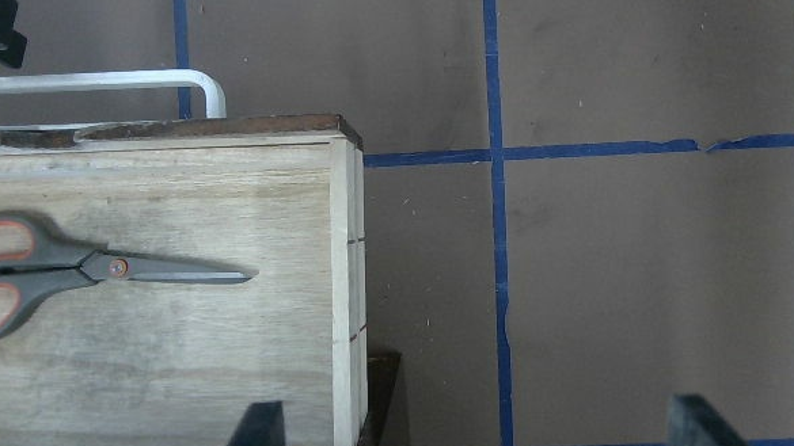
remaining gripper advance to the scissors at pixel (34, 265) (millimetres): 217
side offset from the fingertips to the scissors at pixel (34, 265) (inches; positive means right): -9.9
